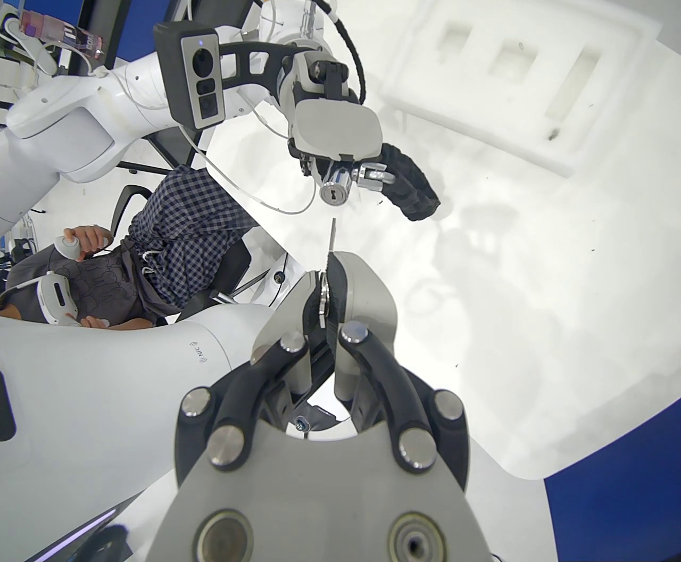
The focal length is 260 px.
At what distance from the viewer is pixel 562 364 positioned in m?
0.368

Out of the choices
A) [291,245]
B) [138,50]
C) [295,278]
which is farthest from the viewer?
[138,50]

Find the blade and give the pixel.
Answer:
[332,233]

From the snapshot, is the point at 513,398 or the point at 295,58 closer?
the point at 295,58

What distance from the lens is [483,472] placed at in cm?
101.1

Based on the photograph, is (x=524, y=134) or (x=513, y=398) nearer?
(x=524, y=134)

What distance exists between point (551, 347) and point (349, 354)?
44.9 cm

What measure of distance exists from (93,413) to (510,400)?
22.47 inches

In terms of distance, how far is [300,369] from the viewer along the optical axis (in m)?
0.081

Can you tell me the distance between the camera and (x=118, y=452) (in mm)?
240

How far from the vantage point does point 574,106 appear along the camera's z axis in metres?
0.299

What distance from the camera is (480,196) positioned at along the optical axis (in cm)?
39.4

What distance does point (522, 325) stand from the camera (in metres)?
0.389

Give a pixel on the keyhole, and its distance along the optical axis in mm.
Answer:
(333, 193), 161 mm

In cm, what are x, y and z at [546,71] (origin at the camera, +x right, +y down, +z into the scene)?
(28.2, -26.4, 30.8)

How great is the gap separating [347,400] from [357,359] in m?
0.024

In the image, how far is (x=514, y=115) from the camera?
1.090ft

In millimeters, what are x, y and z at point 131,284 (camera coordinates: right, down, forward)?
(-662, 49, 804)

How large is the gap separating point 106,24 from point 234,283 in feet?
2.821
